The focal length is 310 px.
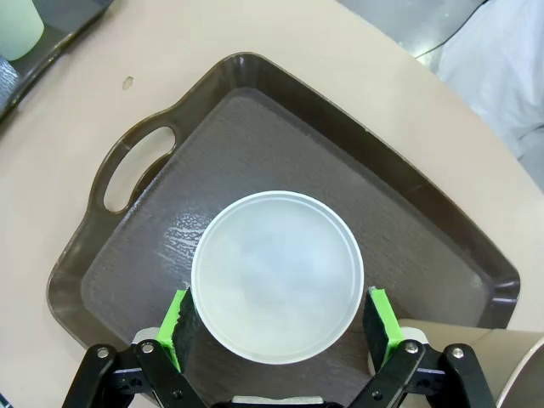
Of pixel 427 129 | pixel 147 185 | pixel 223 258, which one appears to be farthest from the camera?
pixel 427 129

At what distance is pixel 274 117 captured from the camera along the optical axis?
26.8cm

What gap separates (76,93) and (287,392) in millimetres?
345

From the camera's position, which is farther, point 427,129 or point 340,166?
point 427,129

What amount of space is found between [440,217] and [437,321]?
0.101 meters

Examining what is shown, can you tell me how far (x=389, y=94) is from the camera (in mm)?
295

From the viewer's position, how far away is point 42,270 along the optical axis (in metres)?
0.221

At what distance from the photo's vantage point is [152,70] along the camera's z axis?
0.866 ft

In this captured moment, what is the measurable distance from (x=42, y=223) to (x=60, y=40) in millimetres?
206

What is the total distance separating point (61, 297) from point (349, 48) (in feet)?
1.212

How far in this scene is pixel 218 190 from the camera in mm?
249

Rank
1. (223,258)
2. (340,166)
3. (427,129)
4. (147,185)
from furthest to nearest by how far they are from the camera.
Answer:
1. (427,129)
2. (340,166)
3. (147,185)
4. (223,258)

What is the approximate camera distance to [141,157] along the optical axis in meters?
0.240

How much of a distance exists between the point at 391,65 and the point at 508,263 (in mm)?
250

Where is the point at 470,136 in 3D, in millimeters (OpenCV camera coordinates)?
(227, -87, 304)

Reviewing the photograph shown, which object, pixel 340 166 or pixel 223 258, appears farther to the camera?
pixel 340 166

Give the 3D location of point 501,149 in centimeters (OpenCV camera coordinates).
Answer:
(28.2, -7.8, 31.0)

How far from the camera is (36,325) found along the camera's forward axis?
0.211 m

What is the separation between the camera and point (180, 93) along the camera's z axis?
0.264 m

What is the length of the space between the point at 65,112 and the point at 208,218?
0.187 m

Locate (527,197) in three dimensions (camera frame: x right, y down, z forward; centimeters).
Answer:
(32.7, -1.8, 30.6)

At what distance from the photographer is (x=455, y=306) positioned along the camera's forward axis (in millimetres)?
260

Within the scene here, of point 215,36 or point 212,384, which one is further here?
point 215,36
